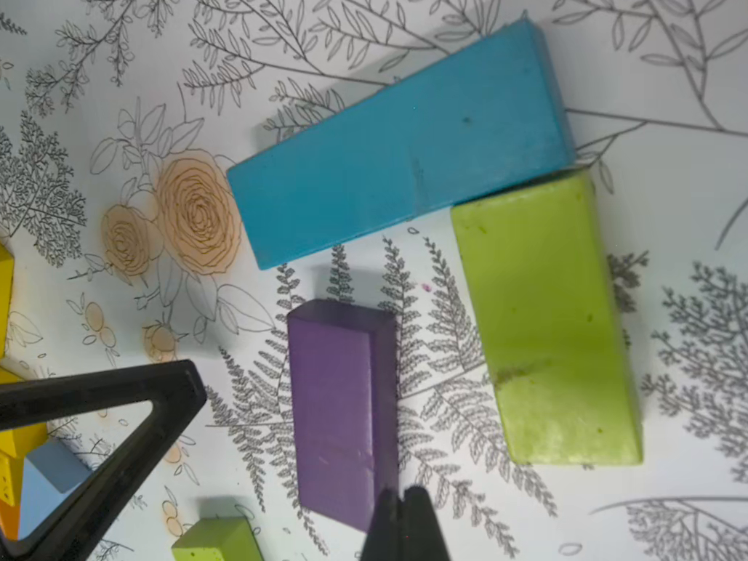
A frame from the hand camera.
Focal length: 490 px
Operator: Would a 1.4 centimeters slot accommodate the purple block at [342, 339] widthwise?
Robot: nope
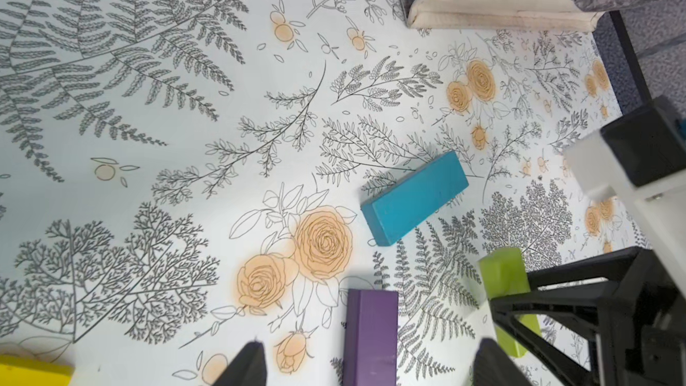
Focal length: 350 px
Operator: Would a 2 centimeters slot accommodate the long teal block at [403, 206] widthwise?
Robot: nope
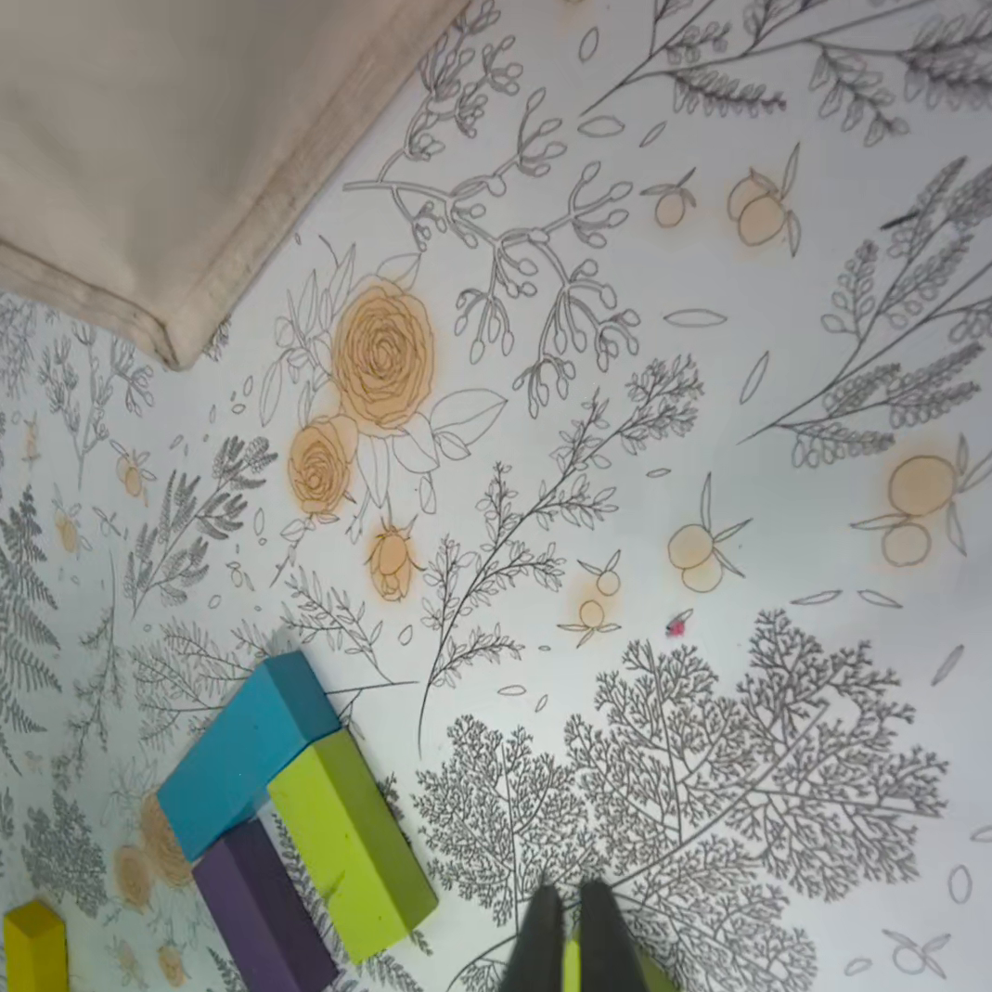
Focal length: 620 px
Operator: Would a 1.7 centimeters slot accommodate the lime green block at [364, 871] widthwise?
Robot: nope
